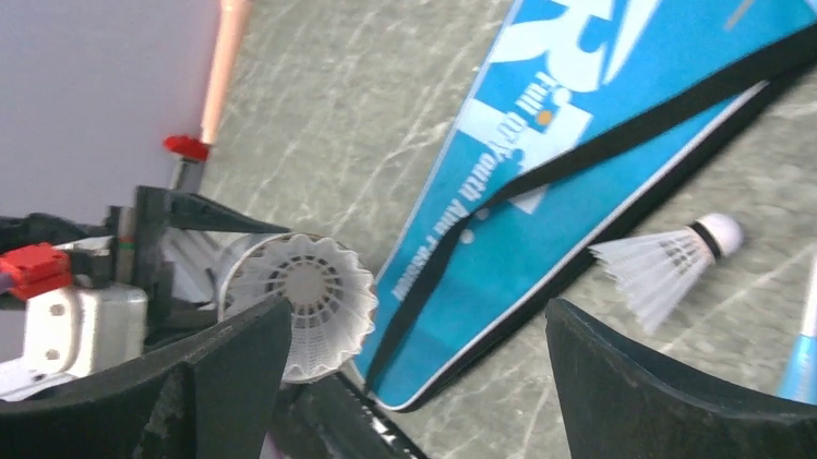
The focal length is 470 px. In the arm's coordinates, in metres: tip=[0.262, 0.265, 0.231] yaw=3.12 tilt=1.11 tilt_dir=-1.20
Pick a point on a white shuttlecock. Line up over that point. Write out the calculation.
White shuttlecock: pixel (655, 264)
Going straight down, the gripper lands at: (629, 299)
Error right in the picture ≈ 0.028 m
Error up in the picture ≈ 0.021 m
Picture right, in the arm's axes = (cos(yaw), sin(yaw)) = (cos(3.12), sin(3.12)) = (-1.000, 0.022)
Picture up, in the arm's axes = (-sin(yaw), cos(yaw)) = (-0.022, -1.000)
Move = error right · picture right + error up · picture up = 0.028 · (-1.000, 0.022) + 0.021 · (-0.022, -1.000) = (-0.028, -0.020) m
New position = tip + move = (0.262, 0.265) + (-0.028, -0.020) = (0.234, 0.245) m
Length of the move = √((-0.028)² + (-0.020)²) = 0.034 m
Lined up before the move (within 0.02 m)? 0.034 ≥ 0.02, so no
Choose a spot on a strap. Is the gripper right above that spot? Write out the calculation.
Strap: pixel (800, 49)
Going straight down, the gripper lands at: (629, 299)
Error right in the picture ≈ 0.104 m
Error up in the picture ≈ 0.138 m
Picture right, in the arm's axes = (cos(yaw), sin(yaw)) = (cos(3.12), sin(3.12)) = (-1.000, 0.022)
Picture up, in the arm's axes = (-sin(yaw), cos(yaw)) = (-0.022, -1.000)
Move = error right · picture right + error up · picture up = 0.104 · (-1.000, 0.022) + 0.138 · (-0.022, -1.000) = (-0.107, -0.136) m
New position = tip + move = (0.262, 0.265) + (-0.107, -0.136) = (0.155, 0.129) m
Length of the move = √((-0.107)² + (-0.136)²) = 0.173 m
Lined up (within 0.02 m)? 0.173 ≥ 0.02, so no
